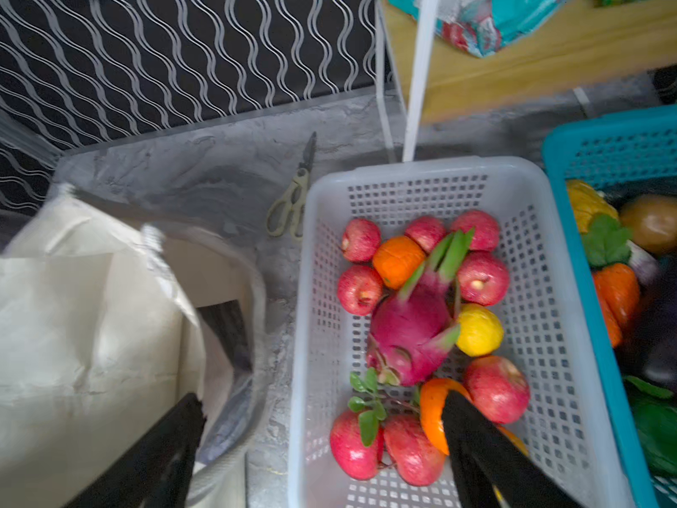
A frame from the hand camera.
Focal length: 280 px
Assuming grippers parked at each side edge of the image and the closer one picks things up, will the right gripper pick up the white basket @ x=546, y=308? yes
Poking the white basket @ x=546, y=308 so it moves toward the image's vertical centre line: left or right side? right
